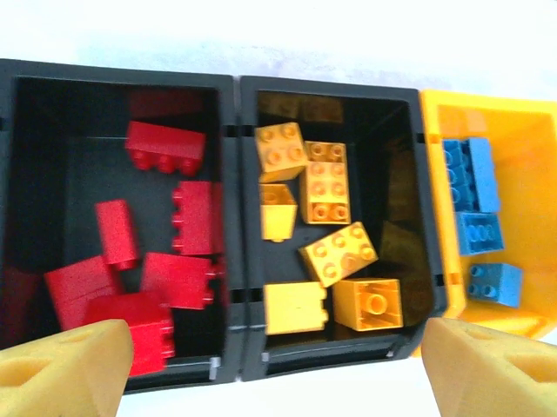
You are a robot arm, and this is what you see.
Q: How much more must the gripper move forward for its fingers to be level with the yellow-orange lego at (343, 252), in cm?
A: 14.3 cm.
Q: How much more must the gripper move forward for its fingers to be level with the blue lego at (496, 282), in cm?
A: 14.8 cm.
Q: How much more must the gripper move forward for its fingers to be level with the small blue brick at (474, 147), in cm?
A: 20.9 cm.
Q: How much more must the gripper move forward for its fingers to be level with the yellow bin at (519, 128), in cm?
A: 20.2 cm.
Q: Relative to my fingertips, how far to the side is the yellow-orange lego at (343, 252), in cm?
A: 5.1 cm to the right.
Q: Identify whether the blue lego at (496, 282) is left or right of the gripper in the image.
A: Right.
Q: Estimate the left/right move needed to align the gripper with the small blue brick at (474, 147). Use cm.
A: 16.8 cm to the right.
